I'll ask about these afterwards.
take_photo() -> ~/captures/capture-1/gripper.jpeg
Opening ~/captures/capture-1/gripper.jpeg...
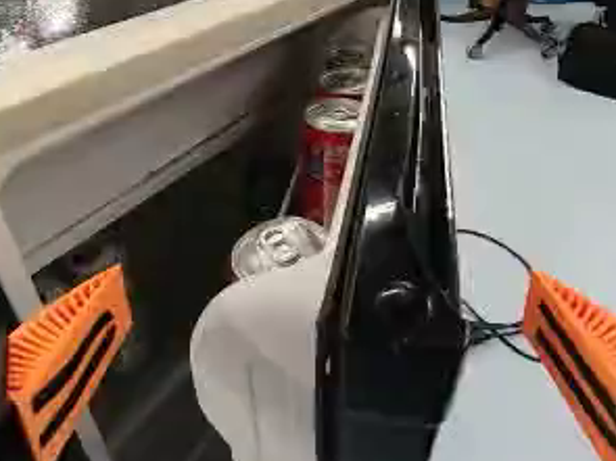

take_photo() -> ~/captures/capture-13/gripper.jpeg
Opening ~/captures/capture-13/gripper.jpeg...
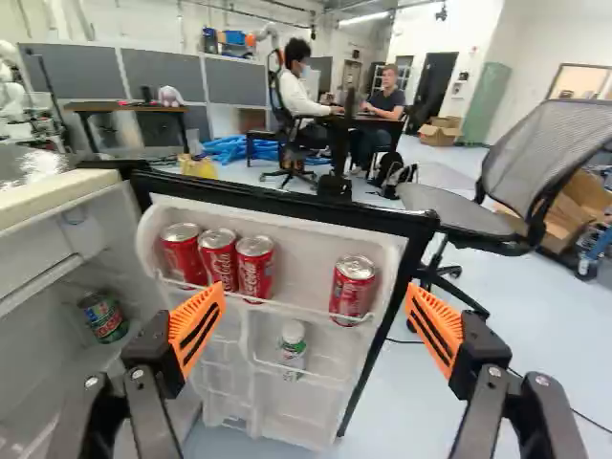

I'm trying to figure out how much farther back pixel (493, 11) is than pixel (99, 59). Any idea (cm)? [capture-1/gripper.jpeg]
245.1
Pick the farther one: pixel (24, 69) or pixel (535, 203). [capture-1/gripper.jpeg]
pixel (535, 203)
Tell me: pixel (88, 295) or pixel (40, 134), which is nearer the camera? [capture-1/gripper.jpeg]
pixel (88, 295)
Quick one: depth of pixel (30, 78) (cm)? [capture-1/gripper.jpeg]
23.0
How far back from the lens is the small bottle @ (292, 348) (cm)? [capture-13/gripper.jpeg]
41.7
